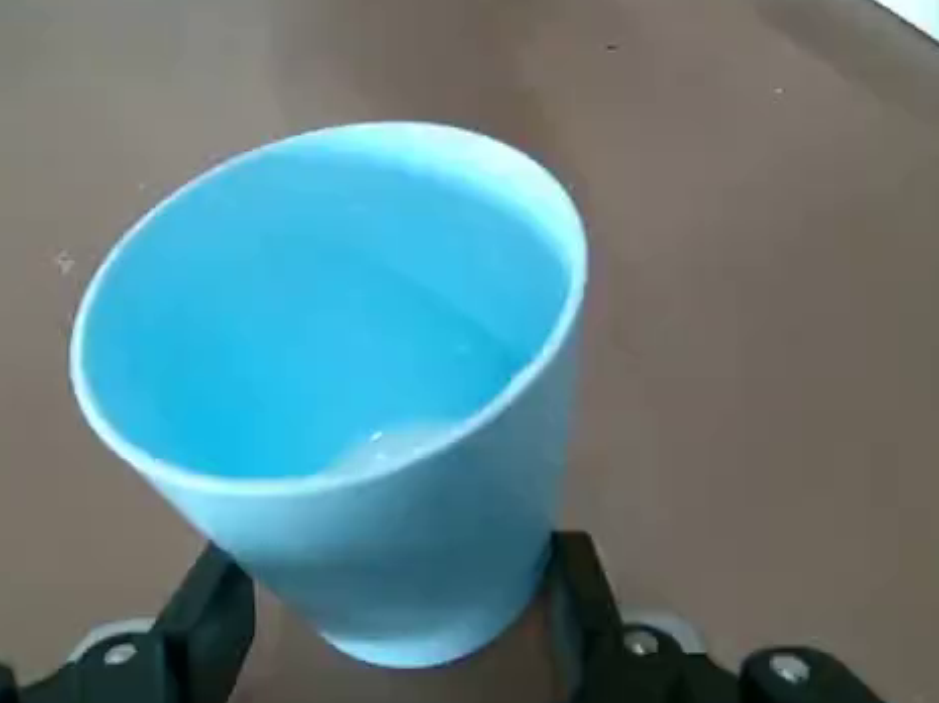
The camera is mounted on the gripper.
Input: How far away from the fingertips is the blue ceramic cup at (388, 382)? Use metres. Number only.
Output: 0.035
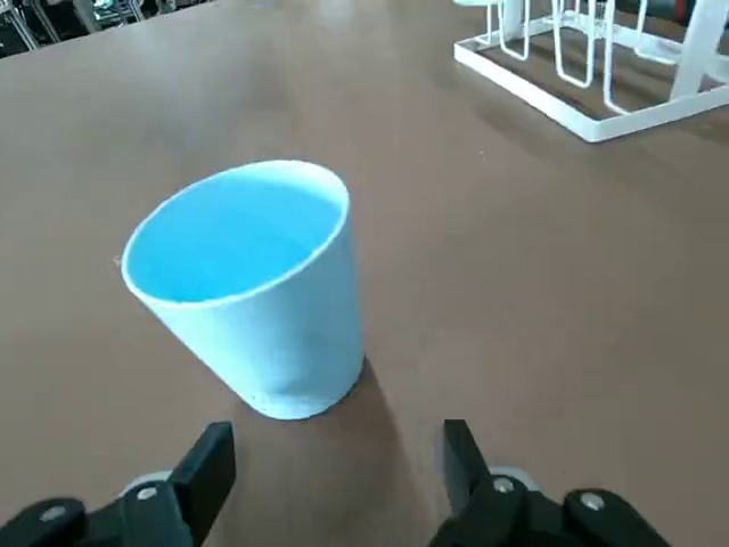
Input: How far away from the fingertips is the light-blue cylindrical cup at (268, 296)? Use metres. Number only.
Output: 0.062
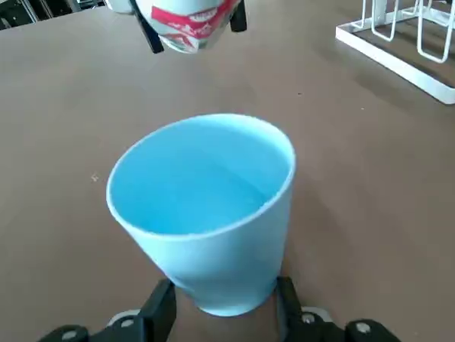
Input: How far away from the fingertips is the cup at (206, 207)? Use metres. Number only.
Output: 0.044
